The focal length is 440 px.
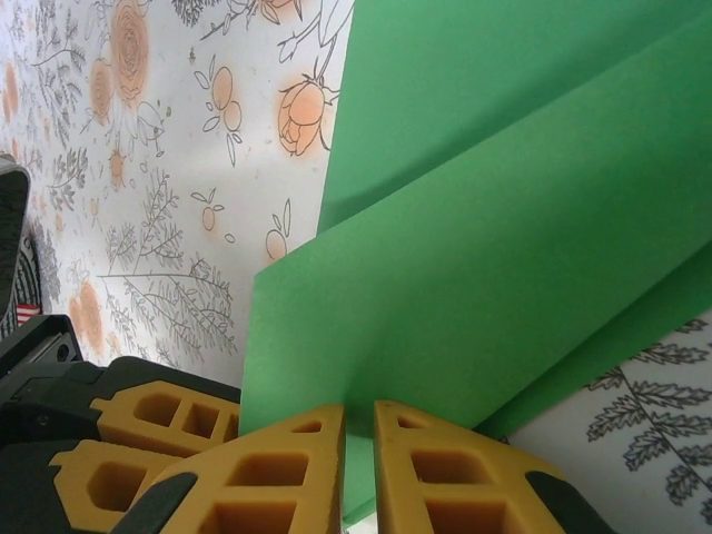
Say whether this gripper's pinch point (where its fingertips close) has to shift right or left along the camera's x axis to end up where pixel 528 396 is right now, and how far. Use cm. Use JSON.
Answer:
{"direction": "right", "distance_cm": 2.8}

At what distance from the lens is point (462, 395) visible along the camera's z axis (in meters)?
0.077

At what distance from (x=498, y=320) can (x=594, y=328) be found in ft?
0.044

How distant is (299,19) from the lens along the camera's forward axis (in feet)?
0.339

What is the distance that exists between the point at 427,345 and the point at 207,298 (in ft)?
0.341

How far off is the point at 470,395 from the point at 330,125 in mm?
66

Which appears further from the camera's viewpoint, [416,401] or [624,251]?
[416,401]

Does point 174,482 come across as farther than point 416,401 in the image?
No

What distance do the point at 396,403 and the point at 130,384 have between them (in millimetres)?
75

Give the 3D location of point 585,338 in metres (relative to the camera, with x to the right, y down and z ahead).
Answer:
(0.033, 0.011, 0.063)

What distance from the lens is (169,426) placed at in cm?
11.0

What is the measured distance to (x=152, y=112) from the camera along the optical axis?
16.9cm

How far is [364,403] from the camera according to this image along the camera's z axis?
90 millimetres

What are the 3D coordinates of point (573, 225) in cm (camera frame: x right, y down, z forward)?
(3.0, -0.6, 6.0)

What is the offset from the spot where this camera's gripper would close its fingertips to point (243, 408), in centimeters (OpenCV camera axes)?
(-2.9, 0.2, 1.7)

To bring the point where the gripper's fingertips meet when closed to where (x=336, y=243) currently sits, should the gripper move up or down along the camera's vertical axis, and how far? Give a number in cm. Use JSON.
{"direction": "up", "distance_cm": 3.9}

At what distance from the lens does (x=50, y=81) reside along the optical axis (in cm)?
26.8

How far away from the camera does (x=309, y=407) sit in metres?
0.099

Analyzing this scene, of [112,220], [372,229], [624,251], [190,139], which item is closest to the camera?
[624,251]

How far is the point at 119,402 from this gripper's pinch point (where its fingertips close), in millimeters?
63

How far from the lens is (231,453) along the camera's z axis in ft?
0.231

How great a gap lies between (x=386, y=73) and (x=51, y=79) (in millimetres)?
276

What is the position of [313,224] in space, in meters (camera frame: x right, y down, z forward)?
(-0.011, -0.011, 0.110)

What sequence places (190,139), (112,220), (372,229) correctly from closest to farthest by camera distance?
1. (372,229)
2. (190,139)
3. (112,220)

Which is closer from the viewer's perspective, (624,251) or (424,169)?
(624,251)

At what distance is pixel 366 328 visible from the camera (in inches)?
3.32
